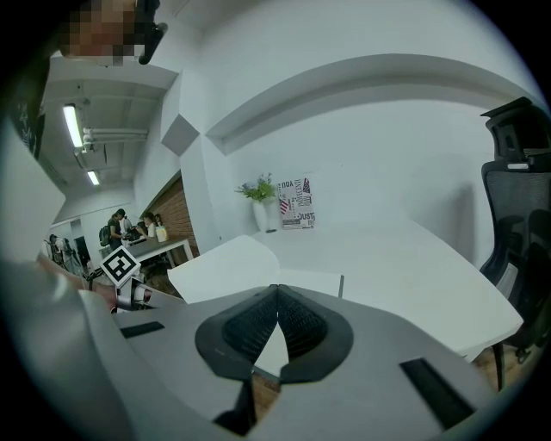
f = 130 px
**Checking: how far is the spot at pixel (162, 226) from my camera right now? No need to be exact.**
It's about 111 cm away.

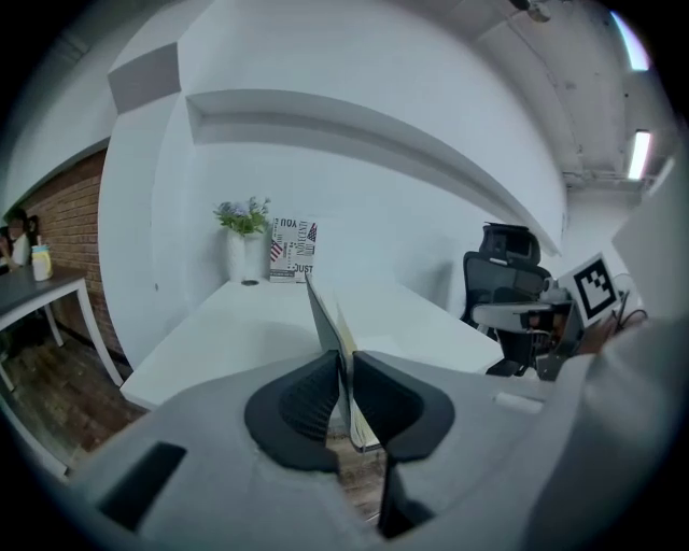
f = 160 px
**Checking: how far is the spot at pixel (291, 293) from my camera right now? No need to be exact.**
It's about 55 cm away.

